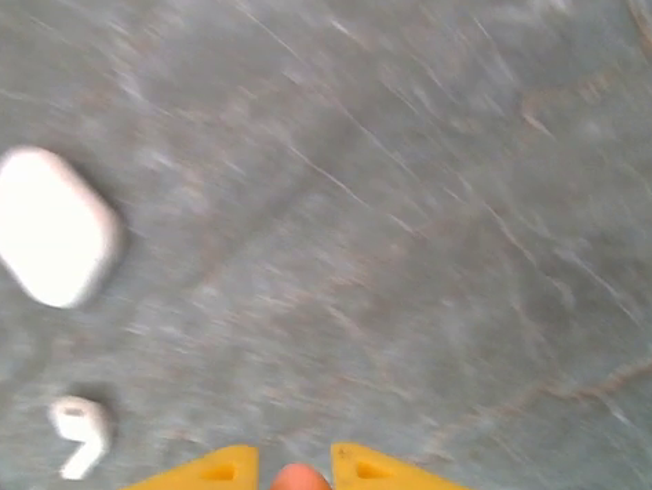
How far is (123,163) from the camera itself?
201 millimetres

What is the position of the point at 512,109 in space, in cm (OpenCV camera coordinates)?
(4.9, -3.6, 14.7)

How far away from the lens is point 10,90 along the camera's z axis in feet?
0.76

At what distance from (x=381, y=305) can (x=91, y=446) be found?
0.400 feet

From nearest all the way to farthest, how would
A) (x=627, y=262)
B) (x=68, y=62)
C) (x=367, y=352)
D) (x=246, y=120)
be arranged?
(x=627, y=262), (x=367, y=352), (x=246, y=120), (x=68, y=62)

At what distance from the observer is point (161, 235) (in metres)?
0.19

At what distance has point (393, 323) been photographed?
0.16 metres

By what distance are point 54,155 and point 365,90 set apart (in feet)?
0.40

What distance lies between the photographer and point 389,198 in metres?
0.16

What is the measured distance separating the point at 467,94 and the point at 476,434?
92 millimetres

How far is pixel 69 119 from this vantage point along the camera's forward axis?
0.702 ft

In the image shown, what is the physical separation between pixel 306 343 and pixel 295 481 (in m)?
0.08

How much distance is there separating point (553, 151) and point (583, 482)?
8.3cm

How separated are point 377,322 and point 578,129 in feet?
0.24

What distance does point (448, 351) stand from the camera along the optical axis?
14.9 centimetres

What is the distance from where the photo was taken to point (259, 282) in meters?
0.17

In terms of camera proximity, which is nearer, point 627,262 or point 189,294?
point 627,262

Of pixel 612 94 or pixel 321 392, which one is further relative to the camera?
pixel 321 392

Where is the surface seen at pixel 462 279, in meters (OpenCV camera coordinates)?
(0.037, 0.010, 0.149)

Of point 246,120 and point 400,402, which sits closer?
point 400,402

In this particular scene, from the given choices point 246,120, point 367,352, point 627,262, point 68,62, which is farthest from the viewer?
point 68,62

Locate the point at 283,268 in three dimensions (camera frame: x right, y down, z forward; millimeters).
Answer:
(-14, 8, 171)

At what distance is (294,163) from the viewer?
0.564 ft
